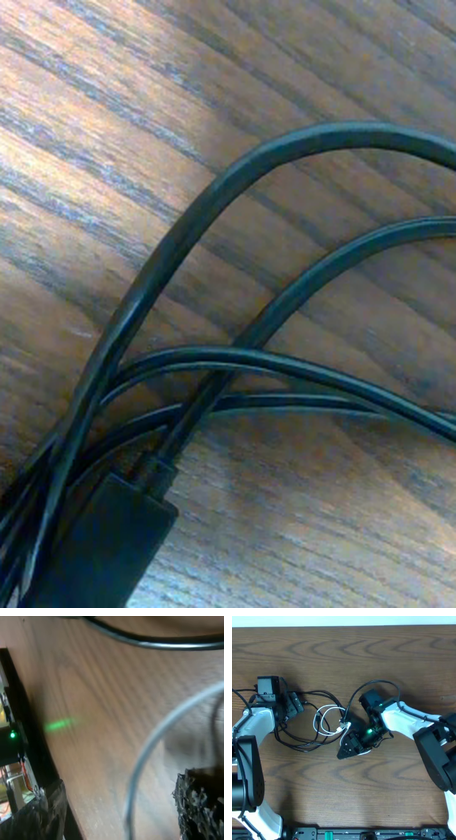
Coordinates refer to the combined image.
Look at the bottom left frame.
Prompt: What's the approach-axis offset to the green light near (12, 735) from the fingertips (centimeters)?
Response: About 21.3 cm, forward only.

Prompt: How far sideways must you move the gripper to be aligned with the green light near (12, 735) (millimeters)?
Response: 165 mm left to line up with the green light near (12, 735).

